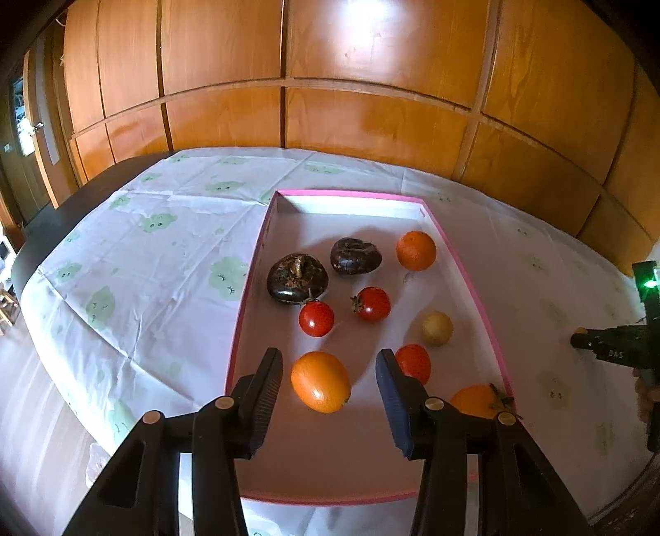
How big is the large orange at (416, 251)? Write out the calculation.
Physical size ~ 3.8 cm
Endpoints: (413, 230), (419, 270)
Size in pixels = sqrt((419 - 413)**2 + (270 - 230)**2) = 40 px
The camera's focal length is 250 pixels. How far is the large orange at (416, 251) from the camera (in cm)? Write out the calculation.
Depth = focal length * physical size / size in pixels = 250 * 3.8 / 40 = 23.8 cm
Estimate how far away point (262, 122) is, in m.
0.462
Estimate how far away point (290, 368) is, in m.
0.169
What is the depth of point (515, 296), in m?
0.240
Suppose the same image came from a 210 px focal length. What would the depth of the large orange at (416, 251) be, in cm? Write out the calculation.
Depth = focal length * physical size / size in pixels = 210 * 3.8 / 40 = 19.9 cm
